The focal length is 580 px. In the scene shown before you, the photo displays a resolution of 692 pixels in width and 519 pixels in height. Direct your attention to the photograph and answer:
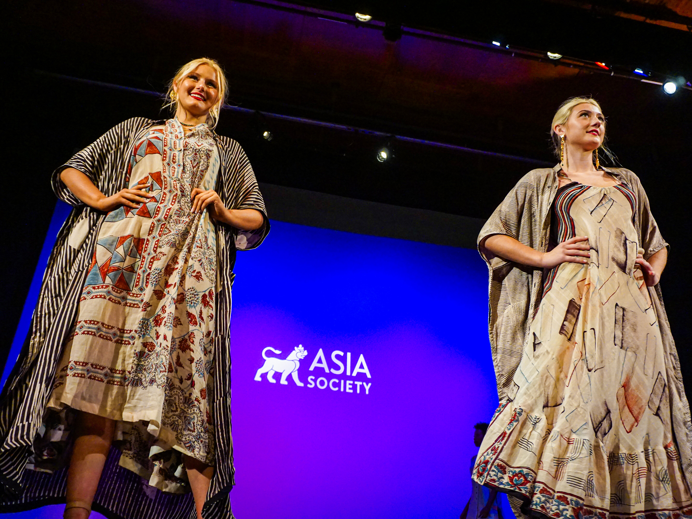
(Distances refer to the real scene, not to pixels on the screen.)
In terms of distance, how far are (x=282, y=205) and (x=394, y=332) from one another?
1615mm

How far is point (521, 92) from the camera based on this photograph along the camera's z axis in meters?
5.07

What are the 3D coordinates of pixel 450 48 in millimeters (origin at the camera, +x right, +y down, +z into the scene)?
(849, -1706, 4701)

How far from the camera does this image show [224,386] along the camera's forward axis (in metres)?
1.83

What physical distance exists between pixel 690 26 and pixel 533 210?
8.18 ft

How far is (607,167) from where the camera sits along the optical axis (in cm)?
254

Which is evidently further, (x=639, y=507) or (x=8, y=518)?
(x=8, y=518)

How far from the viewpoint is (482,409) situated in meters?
5.23

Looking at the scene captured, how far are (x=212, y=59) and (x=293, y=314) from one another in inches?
90.4

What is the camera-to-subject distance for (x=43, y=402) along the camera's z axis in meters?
1.55

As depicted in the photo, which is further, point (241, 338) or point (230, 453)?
point (241, 338)

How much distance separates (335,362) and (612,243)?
334cm

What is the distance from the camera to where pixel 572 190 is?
7.16 feet

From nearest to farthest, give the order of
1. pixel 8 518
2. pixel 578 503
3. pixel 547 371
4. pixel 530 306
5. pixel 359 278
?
pixel 578 503 < pixel 547 371 < pixel 530 306 < pixel 8 518 < pixel 359 278

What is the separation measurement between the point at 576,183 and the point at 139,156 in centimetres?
162

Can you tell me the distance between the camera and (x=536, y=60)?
446cm

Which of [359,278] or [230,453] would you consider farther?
[359,278]

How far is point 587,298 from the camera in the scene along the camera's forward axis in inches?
73.6

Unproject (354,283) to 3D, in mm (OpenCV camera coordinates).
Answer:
(77, 226, 5407)

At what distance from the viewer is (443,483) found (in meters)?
4.86

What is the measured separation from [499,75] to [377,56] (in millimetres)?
1050

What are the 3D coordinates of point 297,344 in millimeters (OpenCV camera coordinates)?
(-417, 729, 4970)

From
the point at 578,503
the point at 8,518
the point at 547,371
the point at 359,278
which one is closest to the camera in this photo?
the point at 578,503
